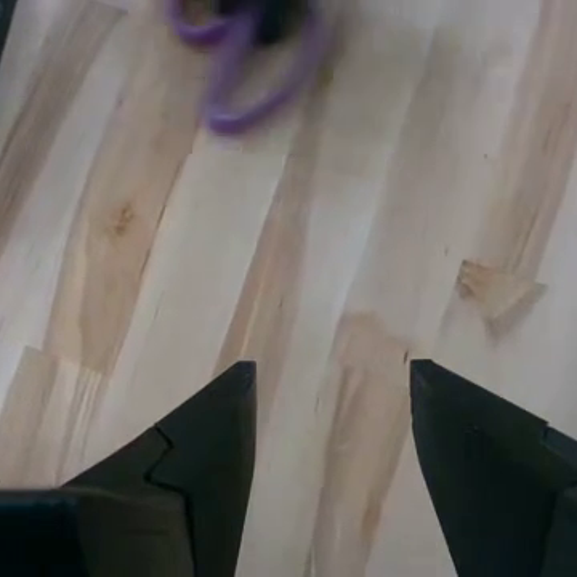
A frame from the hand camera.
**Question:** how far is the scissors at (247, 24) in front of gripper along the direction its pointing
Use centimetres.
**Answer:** 17.7 cm.

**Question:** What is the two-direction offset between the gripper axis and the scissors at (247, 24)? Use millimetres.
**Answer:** 29 mm left / 91 mm up.

